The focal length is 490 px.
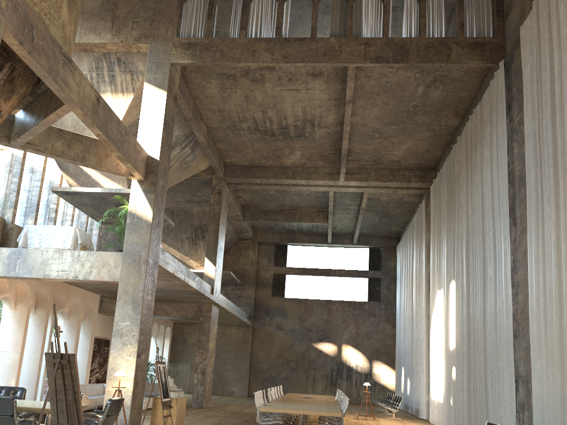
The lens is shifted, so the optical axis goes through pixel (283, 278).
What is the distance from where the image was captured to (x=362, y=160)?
59.4ft

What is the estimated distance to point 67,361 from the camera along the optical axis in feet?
18.9

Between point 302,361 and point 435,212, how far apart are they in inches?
495

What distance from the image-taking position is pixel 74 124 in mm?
13578

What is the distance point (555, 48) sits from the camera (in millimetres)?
8298

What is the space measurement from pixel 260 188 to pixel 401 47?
30.8ft

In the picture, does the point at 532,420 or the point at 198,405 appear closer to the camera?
the point at 532,420

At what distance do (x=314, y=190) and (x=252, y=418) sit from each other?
9479 mm

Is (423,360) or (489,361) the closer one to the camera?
(489,361)

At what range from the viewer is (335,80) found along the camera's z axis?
13.3 meters

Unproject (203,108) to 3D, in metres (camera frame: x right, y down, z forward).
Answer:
(-2.49, -5.28, 15.15)

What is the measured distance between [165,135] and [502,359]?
9.24 m

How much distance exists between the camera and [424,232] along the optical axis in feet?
63.1

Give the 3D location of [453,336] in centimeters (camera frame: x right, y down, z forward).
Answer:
(491, 169, 1402)

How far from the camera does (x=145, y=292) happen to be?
1100cm

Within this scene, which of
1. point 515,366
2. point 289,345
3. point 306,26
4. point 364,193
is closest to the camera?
point 515,366

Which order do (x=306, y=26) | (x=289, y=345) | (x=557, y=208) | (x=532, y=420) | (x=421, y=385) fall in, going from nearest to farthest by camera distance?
(x=557, y=208)
(x=532, y=420)
(x=306, y=26)
(x=421, y=385)
(x=289, y=345)

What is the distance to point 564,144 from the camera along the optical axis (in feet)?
25.8

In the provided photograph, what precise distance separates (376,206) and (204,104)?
10.7 metres

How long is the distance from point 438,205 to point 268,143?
6.33 m

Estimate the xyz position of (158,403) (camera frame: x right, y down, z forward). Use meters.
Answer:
(-2.92, 2.92, 11.32)

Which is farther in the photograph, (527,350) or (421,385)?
(421,385)

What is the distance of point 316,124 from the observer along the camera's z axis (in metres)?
15.7
